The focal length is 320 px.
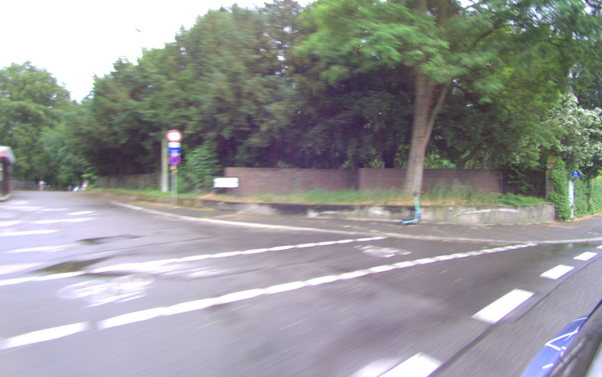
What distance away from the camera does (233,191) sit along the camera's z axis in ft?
53.0

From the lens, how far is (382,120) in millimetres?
17575

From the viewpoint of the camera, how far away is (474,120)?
1427 centimetres

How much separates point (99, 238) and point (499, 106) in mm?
16288

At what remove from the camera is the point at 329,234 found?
10.2 m

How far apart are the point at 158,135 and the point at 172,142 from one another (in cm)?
451

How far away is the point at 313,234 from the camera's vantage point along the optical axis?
383 inches

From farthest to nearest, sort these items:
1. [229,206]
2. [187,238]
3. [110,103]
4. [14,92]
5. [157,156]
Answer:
[14,92]
[157,156]
[110,103]
[229,206]
[187,238]

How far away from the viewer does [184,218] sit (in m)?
13.0

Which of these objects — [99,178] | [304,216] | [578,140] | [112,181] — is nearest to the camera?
[304,216]

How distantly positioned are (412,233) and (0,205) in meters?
19.1

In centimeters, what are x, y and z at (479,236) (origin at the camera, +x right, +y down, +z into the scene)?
(579, 149, 1055)

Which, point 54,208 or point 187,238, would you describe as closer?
point 187,238

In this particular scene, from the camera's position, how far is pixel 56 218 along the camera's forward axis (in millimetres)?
11956

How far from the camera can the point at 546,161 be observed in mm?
17225

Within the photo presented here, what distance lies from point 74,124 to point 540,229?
97.7 feet

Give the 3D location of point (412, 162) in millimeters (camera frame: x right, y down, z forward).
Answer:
(4793, -1074, 13964)

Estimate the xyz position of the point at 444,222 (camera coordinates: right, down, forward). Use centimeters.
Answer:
(585, 131, 1324)

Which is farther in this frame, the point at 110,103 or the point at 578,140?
the point at 110,103

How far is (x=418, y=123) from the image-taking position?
1379 centimetres

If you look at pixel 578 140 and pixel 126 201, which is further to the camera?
pixel 126 201

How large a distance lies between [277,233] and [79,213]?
9449mm

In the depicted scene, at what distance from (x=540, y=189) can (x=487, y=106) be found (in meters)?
6.40
